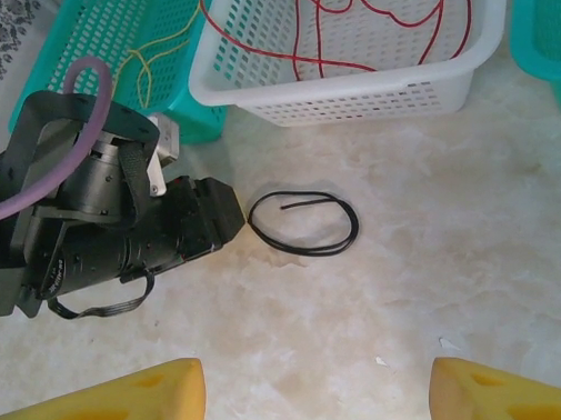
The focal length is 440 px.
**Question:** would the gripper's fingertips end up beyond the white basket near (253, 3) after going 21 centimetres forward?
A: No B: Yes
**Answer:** A

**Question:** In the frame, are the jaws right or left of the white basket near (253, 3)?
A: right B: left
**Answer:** A

